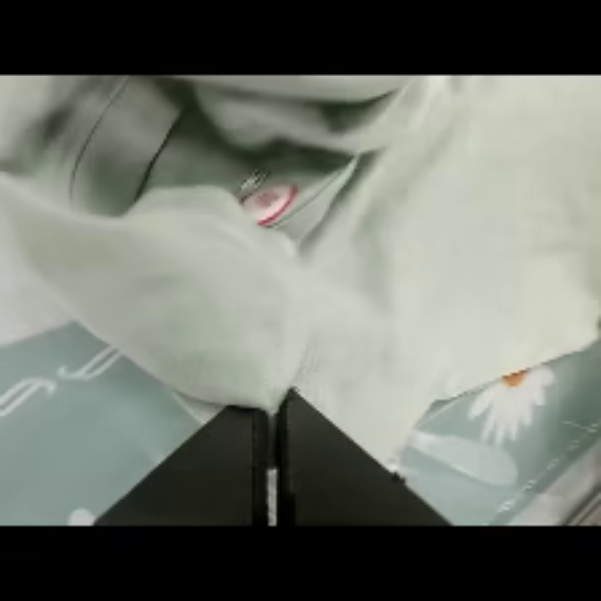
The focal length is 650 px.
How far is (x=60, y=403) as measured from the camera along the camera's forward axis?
0.784 feet

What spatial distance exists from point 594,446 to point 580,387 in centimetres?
7.3

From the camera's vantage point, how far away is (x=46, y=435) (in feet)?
0.781

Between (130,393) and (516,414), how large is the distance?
318mm

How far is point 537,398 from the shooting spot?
19.19 inches

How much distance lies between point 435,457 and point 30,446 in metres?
0.262

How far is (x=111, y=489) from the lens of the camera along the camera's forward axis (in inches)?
10.22

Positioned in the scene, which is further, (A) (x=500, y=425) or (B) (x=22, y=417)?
(A) (x=500, y=425)

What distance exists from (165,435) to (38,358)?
0.066m

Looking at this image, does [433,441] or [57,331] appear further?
[433,441]

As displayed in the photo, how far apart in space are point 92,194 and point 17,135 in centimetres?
3.4

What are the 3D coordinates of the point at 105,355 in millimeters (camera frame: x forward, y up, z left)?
(248, -17, 67)

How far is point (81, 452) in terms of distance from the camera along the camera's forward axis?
0.248 meters

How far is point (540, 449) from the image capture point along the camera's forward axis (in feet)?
1.653

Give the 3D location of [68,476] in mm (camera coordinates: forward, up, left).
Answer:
(246, -63, 81)

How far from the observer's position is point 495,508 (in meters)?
0.468

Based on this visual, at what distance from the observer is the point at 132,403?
25.9 centimetres

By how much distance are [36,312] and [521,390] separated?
1.186ft

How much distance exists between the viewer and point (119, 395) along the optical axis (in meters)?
0.254

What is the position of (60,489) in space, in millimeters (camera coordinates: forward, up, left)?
(245, -68, 83)

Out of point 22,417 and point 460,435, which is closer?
point 22,417
